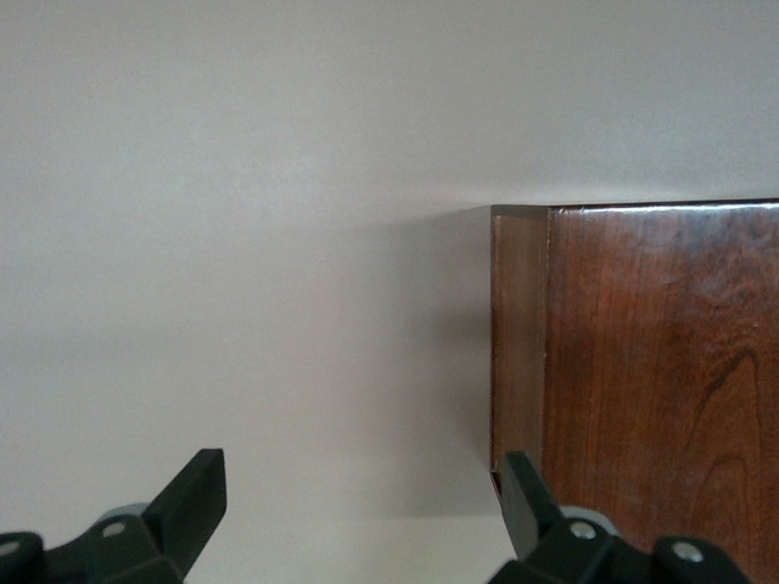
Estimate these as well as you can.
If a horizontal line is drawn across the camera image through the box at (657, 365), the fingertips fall below it.
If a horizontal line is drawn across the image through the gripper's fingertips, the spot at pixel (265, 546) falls below it.
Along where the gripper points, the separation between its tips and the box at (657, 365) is 20.3 centimetres.
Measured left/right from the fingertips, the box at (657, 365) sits 21.7 centimetres right.
